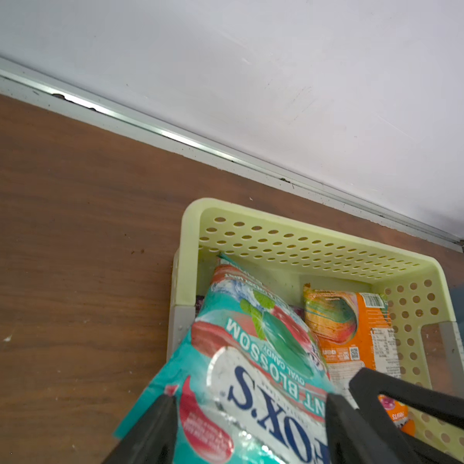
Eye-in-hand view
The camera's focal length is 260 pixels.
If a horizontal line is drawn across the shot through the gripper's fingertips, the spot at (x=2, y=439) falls below it.
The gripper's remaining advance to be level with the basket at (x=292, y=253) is 15.8cm.
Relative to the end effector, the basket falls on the right.
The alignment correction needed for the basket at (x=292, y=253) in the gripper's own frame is 4.3cm right and 3.1cm down.
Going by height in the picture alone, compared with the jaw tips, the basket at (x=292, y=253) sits higher.
